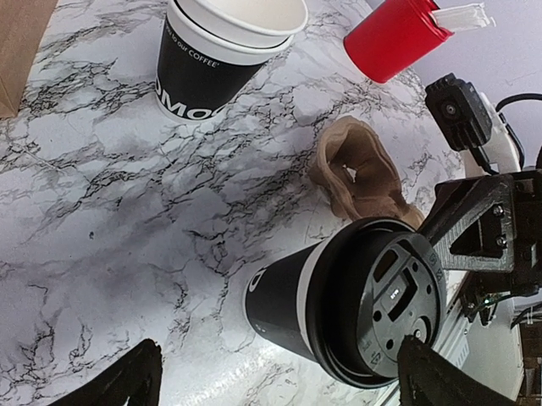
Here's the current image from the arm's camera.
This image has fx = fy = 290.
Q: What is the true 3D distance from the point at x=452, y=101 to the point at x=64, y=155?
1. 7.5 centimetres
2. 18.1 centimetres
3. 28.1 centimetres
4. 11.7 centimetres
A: 3
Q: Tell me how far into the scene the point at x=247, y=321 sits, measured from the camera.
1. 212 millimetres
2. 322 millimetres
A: 1
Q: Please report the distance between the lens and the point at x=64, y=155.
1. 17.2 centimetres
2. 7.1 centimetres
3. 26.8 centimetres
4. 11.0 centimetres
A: 1
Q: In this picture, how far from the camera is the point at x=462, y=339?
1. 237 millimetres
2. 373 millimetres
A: 2
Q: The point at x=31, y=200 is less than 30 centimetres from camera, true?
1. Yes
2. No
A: 1
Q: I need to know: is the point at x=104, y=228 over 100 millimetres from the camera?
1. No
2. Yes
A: 2
